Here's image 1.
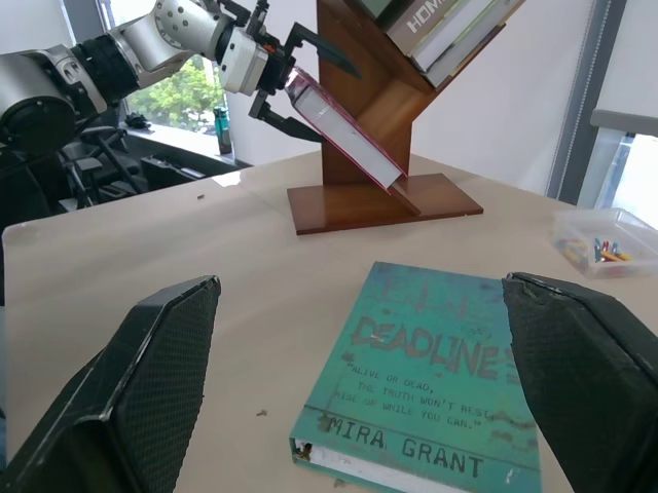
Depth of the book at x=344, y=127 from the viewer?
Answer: 41.7 centimeters.
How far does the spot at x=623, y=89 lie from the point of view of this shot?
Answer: 70.7 centimeters.
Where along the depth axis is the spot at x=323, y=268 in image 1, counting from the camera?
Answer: 49.5 centimeters.
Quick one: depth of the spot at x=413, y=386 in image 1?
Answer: 30.2 centimeters.
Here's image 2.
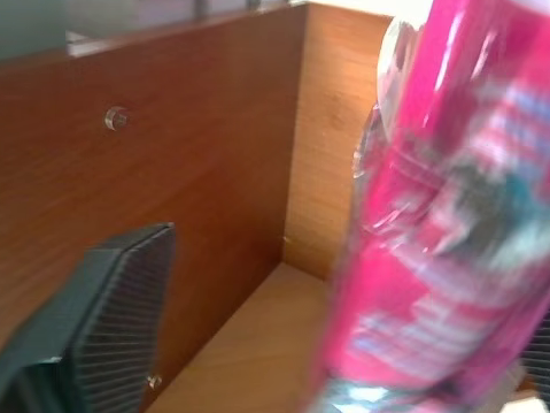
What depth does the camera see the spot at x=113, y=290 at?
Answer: 7.2 centimeters.
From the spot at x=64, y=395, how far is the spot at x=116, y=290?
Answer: 1.7 centimeters.
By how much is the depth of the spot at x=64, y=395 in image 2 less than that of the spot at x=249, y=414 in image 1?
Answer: 26.0 centimeters.
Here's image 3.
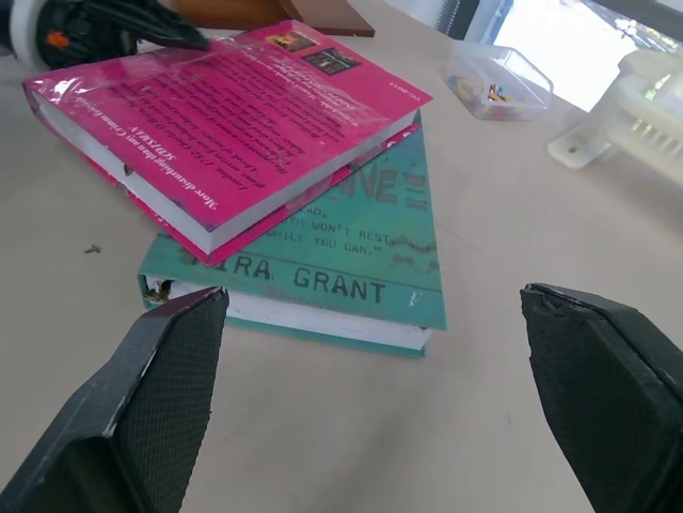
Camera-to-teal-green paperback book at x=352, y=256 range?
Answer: 23.8 centimeters.
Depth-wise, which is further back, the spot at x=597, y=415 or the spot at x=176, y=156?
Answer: The spot at x=176, y=156.
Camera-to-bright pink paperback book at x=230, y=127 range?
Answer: 24.5 centimeters.
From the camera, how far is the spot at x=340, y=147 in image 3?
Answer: 25.7 centimeters.
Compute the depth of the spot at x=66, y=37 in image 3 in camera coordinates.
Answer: 25.9 centimeters.
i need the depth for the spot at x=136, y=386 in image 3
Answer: 6.0 centimeters.
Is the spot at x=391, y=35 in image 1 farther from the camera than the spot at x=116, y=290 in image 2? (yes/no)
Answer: Yes.
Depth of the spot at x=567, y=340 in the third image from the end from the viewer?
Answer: 7.4 centimeters.
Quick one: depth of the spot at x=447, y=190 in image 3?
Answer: 34.5 centimeters.
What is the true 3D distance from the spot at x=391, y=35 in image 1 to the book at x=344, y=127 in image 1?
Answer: 14.8 centimeters.
